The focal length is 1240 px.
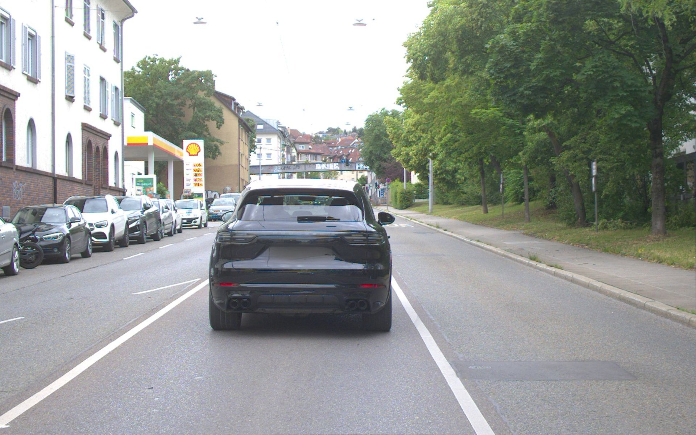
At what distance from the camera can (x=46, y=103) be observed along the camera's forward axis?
1740 inches

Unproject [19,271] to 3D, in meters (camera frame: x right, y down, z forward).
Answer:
(-6.61, 1.18, 25.12)

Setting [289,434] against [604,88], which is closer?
[289,434]

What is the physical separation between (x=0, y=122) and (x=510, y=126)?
76.6ft

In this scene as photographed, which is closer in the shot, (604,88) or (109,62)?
(604,88)

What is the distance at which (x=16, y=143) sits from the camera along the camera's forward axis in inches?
1605

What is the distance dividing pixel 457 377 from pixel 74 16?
1614 inches

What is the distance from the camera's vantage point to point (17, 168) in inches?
1572

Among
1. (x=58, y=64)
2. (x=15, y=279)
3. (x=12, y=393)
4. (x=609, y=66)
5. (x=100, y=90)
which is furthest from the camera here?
(x=100, y=90)

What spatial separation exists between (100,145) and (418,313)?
39.9m

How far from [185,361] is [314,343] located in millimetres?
1638

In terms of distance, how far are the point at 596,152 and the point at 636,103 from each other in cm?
1290

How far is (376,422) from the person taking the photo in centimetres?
830

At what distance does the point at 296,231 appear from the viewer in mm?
12382

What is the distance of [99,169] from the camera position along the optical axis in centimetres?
5380

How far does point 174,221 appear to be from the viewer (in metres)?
46.4

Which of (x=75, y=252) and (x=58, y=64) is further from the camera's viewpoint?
(x=58, y=64)

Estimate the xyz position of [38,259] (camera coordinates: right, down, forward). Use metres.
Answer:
(-6.83, 1.02, 27.62)

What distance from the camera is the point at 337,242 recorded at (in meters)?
12.4

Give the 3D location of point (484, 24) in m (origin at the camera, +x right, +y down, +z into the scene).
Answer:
(4.31, -5.80, 38.56)

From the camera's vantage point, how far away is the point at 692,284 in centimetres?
1879

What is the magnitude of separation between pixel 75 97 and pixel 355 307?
37.7 metres

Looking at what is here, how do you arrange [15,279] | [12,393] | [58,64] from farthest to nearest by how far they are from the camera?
[58,64] → [15,279] → [12,393]
